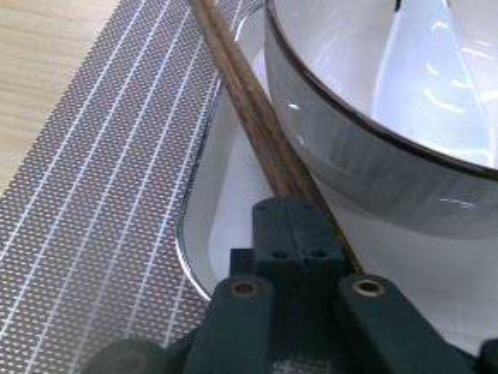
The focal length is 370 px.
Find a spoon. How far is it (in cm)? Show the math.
Position in the image: (428, 78)
Edges: (375, 83), (473, 83)
Span in the image = 473 - 375 = 98 px
Actual span ≈ 3.4 cm
Depth = focal length × actual span / span in the image = 370 × 3.4 / 98 = 12.8 cm
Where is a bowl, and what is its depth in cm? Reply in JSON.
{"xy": [402, 163], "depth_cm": 7.5}
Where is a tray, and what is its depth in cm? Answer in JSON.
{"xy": [230, 213], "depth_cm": 13.5}
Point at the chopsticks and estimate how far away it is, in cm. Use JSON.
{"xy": [246, 95], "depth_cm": 14.3}
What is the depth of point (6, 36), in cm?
18.3
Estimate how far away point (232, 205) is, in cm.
13.7
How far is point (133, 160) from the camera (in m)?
0.148
